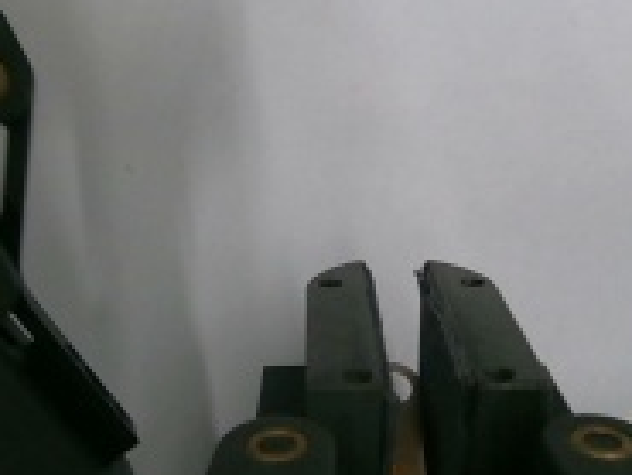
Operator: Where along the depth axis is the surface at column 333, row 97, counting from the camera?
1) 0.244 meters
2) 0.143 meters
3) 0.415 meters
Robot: 2
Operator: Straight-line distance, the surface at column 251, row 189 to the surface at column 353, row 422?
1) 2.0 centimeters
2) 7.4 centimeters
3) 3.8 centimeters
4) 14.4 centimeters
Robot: 2
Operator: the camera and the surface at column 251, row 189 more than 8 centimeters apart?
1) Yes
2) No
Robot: 1
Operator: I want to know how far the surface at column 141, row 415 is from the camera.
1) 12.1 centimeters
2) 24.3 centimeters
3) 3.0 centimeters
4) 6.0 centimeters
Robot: 1
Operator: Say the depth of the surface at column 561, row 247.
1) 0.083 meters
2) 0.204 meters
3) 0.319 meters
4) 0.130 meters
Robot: 4
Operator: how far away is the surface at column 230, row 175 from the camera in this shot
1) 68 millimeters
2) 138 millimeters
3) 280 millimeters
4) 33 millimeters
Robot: 2
